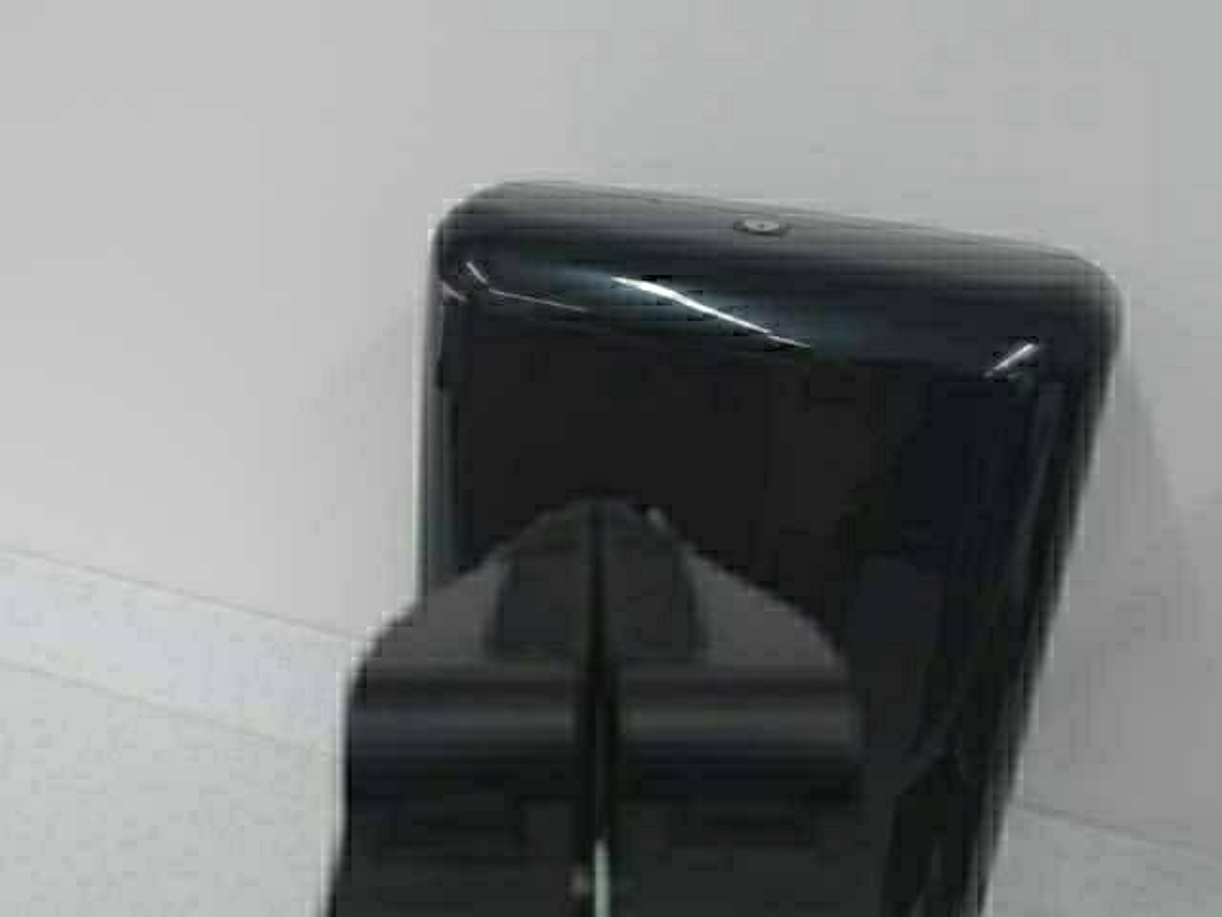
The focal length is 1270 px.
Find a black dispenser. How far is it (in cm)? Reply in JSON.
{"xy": [766, 421], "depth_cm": 53.2}
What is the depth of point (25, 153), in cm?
80.5
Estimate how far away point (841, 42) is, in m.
0.632
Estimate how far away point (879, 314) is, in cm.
51.9
